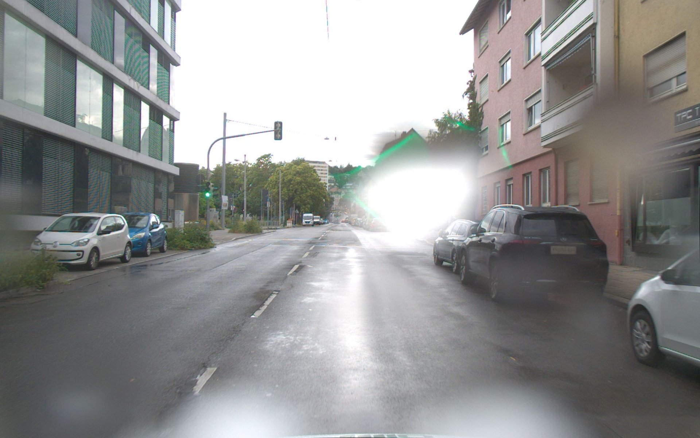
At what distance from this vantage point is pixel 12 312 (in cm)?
923

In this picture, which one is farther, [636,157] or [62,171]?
[62,171]

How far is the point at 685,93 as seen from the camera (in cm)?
1369

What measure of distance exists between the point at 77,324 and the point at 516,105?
22857 millimetres

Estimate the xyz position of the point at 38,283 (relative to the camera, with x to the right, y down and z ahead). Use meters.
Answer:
(-6.66, 1.36, 12.34)

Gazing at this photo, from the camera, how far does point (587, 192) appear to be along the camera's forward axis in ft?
63.5

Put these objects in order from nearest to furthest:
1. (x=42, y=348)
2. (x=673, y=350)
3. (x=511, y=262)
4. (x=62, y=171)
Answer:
1. (x=673, y=350)
2. (x=42, y=348)
3. (x=511, y=262)
4. (x=62, y=171)

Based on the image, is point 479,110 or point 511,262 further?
point 479,110

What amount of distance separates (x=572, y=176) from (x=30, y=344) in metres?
18.3

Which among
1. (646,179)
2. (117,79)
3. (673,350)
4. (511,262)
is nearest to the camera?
(673,350)

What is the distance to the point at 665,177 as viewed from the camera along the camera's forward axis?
1677cm

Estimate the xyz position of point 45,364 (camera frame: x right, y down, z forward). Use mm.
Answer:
(-3178, 1451, 6033)

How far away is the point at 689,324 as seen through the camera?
5.77 meters

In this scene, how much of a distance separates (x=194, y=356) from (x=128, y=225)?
1343cm

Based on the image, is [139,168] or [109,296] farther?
[139,168]

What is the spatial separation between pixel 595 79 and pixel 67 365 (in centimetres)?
1630

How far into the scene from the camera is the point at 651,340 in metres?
6.51

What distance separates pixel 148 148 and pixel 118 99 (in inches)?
197

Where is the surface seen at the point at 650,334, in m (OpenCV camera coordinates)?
(3.27, 1.26, 6.54)

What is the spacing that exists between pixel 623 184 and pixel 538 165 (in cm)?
742

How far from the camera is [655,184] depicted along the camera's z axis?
16.8 meters

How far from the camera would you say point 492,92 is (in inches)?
1226

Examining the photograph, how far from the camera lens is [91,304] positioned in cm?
993
